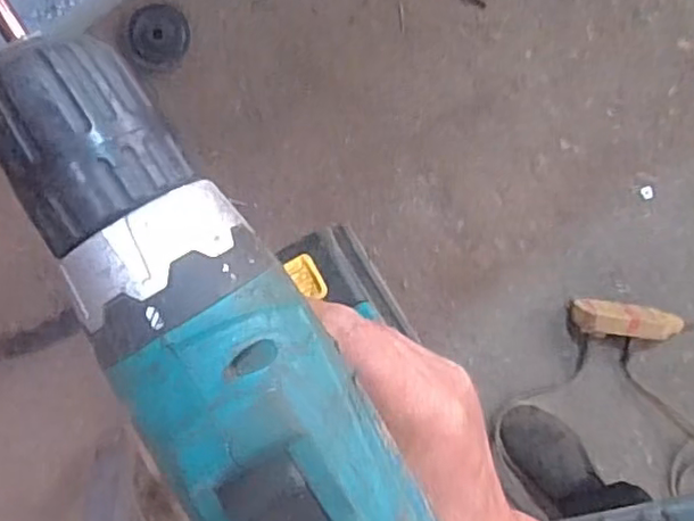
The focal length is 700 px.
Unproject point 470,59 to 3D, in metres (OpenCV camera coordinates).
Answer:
(0.199, -0.323, 1.131)

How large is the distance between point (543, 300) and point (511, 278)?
0.211ft

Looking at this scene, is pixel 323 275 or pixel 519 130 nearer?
pixel 323 275

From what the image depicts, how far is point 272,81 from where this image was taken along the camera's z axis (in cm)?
110.4

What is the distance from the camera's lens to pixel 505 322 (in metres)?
1.144

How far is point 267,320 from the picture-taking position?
0.157 m

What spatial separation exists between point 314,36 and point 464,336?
0.532m

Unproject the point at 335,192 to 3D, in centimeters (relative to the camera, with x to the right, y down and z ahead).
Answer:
(-1.9, -10.7, 111.0)

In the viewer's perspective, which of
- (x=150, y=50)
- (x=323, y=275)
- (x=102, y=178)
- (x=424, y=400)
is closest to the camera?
(x=102, y=178)

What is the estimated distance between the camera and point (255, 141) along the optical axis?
3.609 feet

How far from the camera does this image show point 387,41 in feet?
3.673

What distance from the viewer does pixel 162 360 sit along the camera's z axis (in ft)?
0.492

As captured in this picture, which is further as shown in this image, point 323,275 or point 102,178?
point 323,275

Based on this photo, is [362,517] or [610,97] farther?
[610,97]

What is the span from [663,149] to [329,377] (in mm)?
1143

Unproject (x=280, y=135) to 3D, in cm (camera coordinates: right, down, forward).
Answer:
(-10.4, -19.6, 110.2)

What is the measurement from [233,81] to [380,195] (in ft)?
0.956

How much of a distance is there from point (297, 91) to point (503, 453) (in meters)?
0.660

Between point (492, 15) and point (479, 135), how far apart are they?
193mm

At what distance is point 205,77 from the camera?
3.588 ft

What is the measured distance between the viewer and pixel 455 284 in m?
1.139

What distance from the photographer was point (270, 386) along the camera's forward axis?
151mm

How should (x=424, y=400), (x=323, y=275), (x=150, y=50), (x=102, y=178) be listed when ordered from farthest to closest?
(x=150, y=50)
(x=323, y=275)
(x=424, y=400)
(x=102, y=178)
